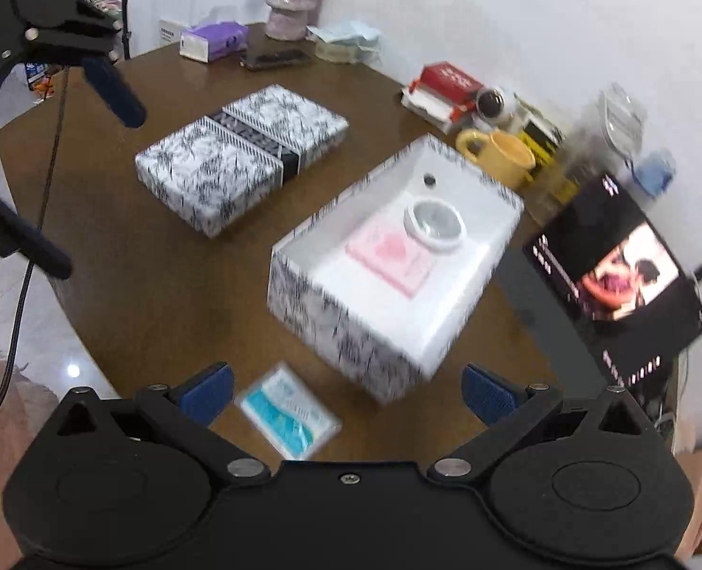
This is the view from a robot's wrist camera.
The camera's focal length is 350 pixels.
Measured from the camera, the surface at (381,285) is 0.399 m away.
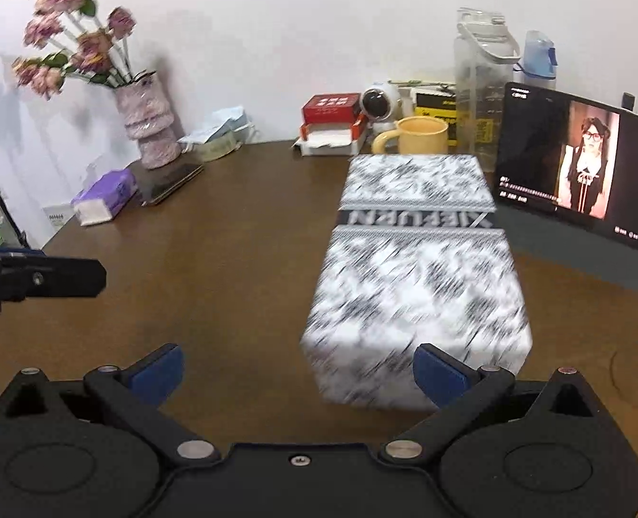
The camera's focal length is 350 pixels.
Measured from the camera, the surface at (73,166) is 1.026 m away.
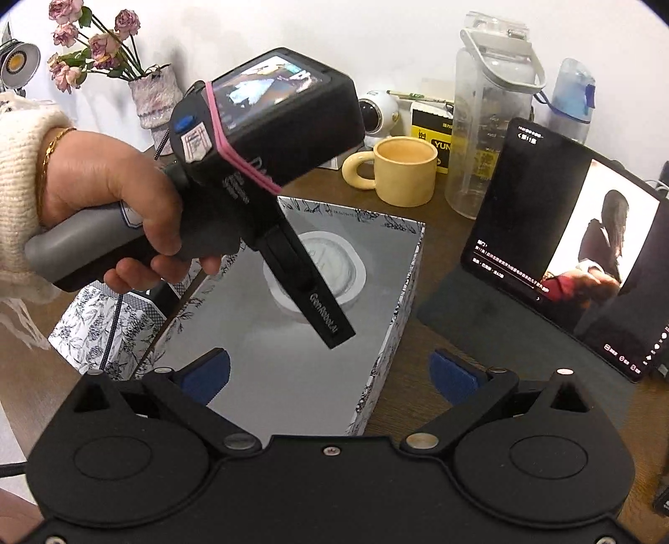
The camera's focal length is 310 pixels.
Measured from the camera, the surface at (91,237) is 0.116 m away.
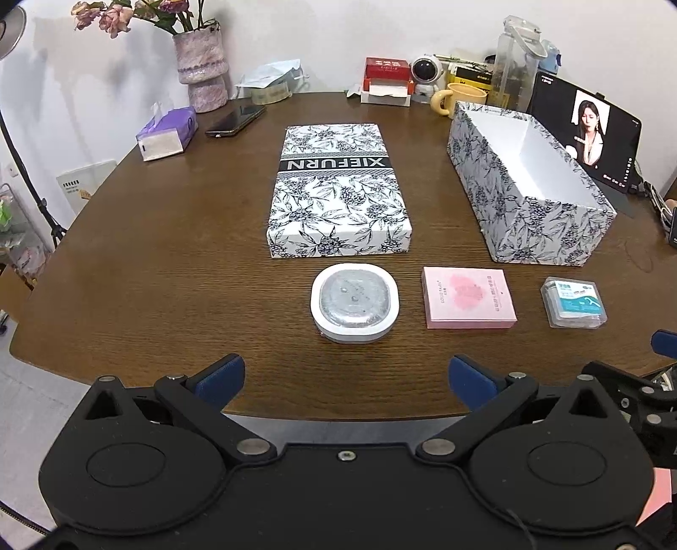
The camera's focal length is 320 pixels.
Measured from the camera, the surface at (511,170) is 0.491 m away.
